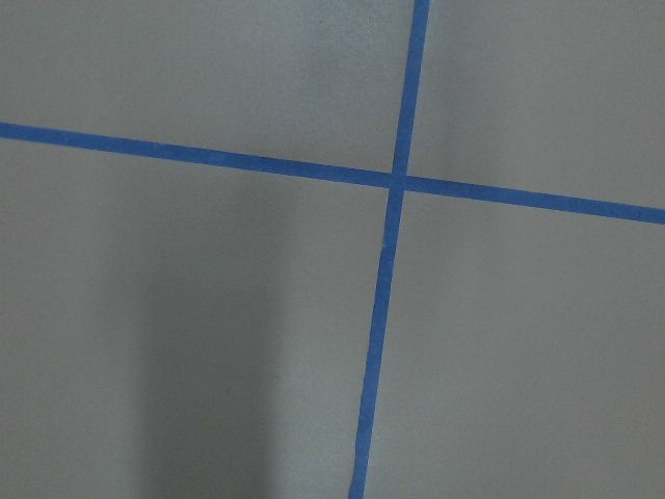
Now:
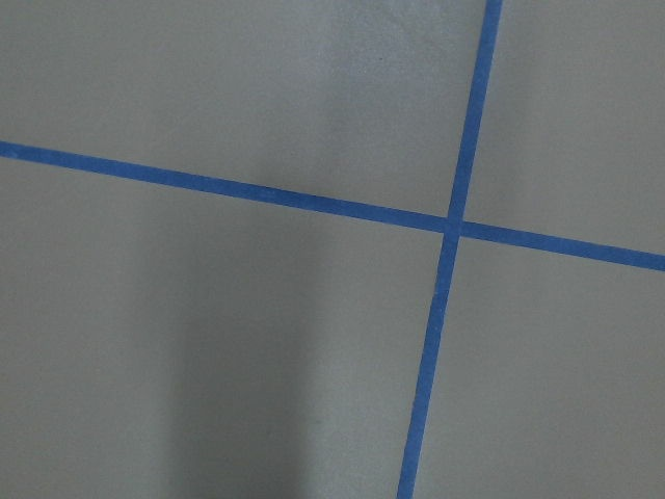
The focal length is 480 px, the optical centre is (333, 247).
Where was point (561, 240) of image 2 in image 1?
[500, 190]
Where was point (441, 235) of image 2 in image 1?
[386, 190]
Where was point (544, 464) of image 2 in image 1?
[494, 404]
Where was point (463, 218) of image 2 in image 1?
[407, 173]
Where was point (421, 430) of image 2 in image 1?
[376, 379]
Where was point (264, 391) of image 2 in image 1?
[222, 349]
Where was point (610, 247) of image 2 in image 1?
[546, 195]
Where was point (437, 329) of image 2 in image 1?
[387, 280]
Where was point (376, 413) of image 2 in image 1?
[332, 364]
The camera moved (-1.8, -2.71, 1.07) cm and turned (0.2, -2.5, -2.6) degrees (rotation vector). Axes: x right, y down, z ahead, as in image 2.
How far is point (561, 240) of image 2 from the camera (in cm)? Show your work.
In image 1: (500, 190)
Lens distortion: small
Without the rotation = (500, 190) rotated by (-0.2, 2.5, 2.6) degrees = (526, 199)
Parallax in y = 199 - 240 = -41 px
Pixels from centre = 199 - 247 = -48 px
Depth = (focal length · move down - pixels from centre · move ahead) / parallax = (480 · (-2.71) - (-48) · 1.07) / (-41) = (-1300.8 - (-51.36)) / (-41) = -1249.44 / (-41) = 30.5 cm
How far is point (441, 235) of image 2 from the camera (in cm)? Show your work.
In image 1: (386, 190)
Lens distortion: small
Without the rotation = (386, 190) rotated by (-0.2, 2.5, 2.6) degrees = (410, 194)
Parallax in y = 194 - 235 = -41 px
Pixels from centre = 194 - 247 = -53 px
Depth = (focal length · move down - pixels from centre · move ahead) / parallax = (480 · (-2.71) - (-53) · 1.07) / (-41) = (-1300.8 - (-56.71)) / (-41) = -1244.09 / (-41) = 30.3 cm
